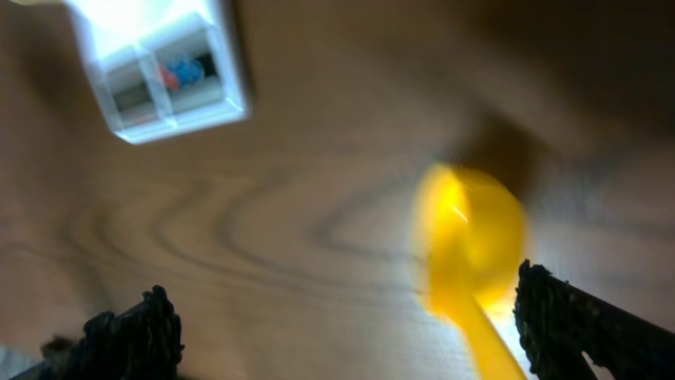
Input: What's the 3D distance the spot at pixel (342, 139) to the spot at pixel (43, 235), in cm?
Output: 49.1 centimetres or so.
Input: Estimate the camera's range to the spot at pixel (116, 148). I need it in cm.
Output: 33.3 centimetres or so.
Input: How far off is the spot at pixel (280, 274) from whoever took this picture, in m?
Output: It's 0.257 metres away.
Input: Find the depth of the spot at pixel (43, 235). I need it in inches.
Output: I'd estimate 18.4 inches.
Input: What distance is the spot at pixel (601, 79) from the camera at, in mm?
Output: Somewhere near 141 millimetres.
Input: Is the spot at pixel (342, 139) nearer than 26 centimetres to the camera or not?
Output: Yes
